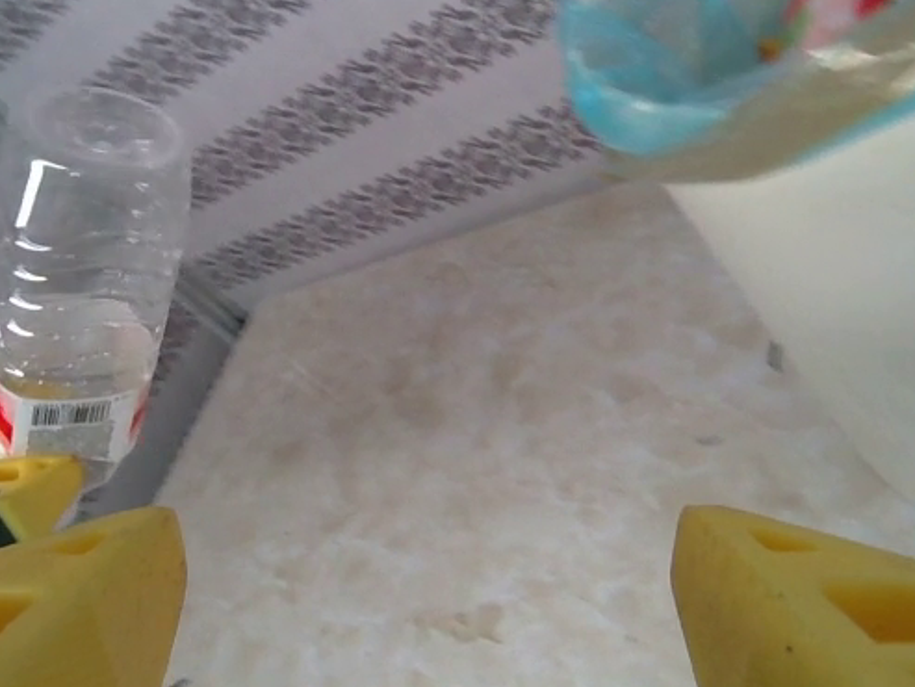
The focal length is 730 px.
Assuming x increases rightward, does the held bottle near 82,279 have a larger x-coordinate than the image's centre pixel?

no

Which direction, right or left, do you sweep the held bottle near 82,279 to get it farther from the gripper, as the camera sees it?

left

